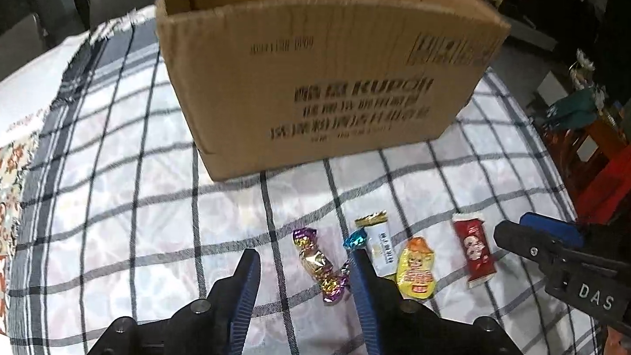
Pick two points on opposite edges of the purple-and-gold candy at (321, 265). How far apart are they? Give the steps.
Physical size ≈ 5.8 cm
Endpoints: (299, 228), (340, 297)
Size in the image = √((340 − 299)² + (297 − 228)²) = 80 px
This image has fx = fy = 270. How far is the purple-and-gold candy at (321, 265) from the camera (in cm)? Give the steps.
Distance from the camera = focal length × physical size / size in the image = 270 × 5.8 / 80 = 19.6 cm
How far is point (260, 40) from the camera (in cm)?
11.2
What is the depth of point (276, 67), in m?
0.13
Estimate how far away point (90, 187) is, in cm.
21.1
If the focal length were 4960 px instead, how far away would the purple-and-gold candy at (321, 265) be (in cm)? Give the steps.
Distance from the camera = focal length × physical size / size in the image = 4960 × 5.8 / 80 = 359.6 cm
